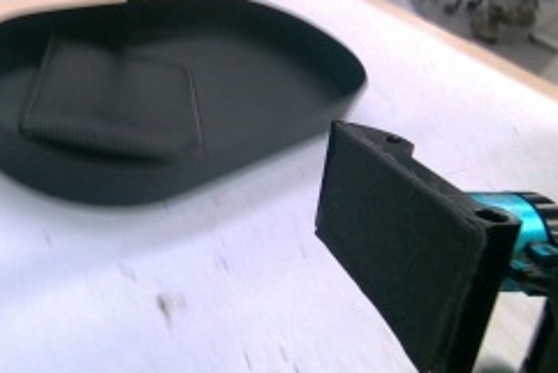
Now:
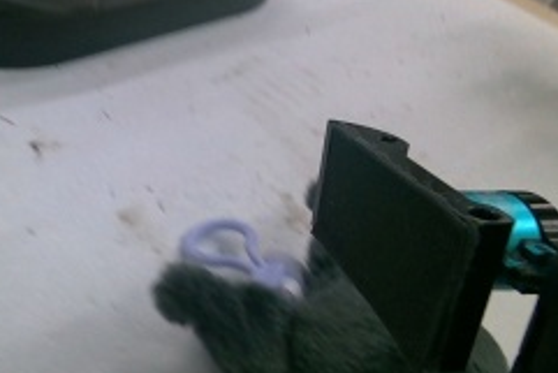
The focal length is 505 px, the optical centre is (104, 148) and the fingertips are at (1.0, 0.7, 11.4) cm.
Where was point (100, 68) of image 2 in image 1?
[207, 206]
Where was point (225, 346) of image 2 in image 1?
out of view
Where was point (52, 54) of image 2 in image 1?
[157, 191]
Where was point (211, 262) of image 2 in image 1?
out of view
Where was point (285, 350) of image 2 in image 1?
out of view
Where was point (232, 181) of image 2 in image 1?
[364, 343]
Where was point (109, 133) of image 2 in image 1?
[231, 286]
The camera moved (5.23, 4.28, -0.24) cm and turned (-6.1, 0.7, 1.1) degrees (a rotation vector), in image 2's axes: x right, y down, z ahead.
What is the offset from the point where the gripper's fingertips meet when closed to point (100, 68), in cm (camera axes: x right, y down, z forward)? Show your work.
Same point in image 1: (207, 206)
Lens distortion: small
Corrected for the turn = (207, 206) rotated by (6.1, -0.7, -1.1) degrees = (201, 150)
Shift in x = 201 - 100 = 101 px
Pixels from centre = 201 - 104 = 97 px
Depth = (focal length × move right - pixels from centre × move ahead) / shift = (505 × 5.23 - 97 × (-0.24)) / 101 = (2641.15 - (-23.28)) / 101 = 2664.43 / 101 = 26.4 cm
Right of the camera = (x - centre x) × depth / focal length = (100 - 104) × 26.4 / 505 = -0.2 cm
Down from the camera = (y - centre y) × depth / focal length = (68 - 148) × 26.4 / 505 = -4.2 cm
From the fingertips = (right, down, depth) - fingertips = (-0.2, -4.2, 26.4) - (1.0, 0.7, 11.4) = (-1.2, -4.9, 15.0) cm
Between the fingers? no
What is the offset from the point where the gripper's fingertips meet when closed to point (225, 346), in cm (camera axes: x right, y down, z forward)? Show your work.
Same point in image 1: out of view, so can't triangulate
Depth ≈ 14.9 cm
Right of the camera = (x - centre x) × depth / focal length = (225 - 104) × 14.9 / 505 = 3.6 cm
Down from the camera = (y - centre y) × depth / focal length = (346 - 148) × 14.9 / 505 = 5.8 cm
From the fingertips = (right, down, depth) - fingertips = (3.6, 5.8, 14.9) - (1.0, 0.7, 11.4) = (2.6, 5.1, 3.5) cm
Between the fingers? no
